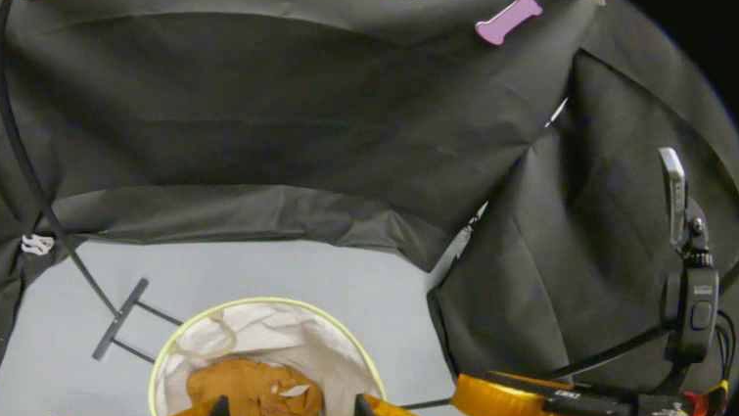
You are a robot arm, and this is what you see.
Prompt: If you measured straight from point (140,223) to point (55,358) with a ruler, what would you get (cm)?
Response: 54.2

Prompt: checking depth order, point (140,223) or point (335,90) nearer the camera?
Response: point (335,90)

Prompt: Can you tell how far point (148,208) is from the camera (cm)?
Response: 71.3

Prompt: Compare point (275,79) with point (404,394): which one is closer to the camera?
Response: point (275,79)

Prompt: What distance is point (321,72) from the camera at (cm)?
Response: 58.1

Prompt: Could you tell me how far apart point (148,208) and point (275,79) really are (cm)?
Response: 54.3

Prompt: Say the depth of point (55,358). Measure in cm.
Response: 40.5

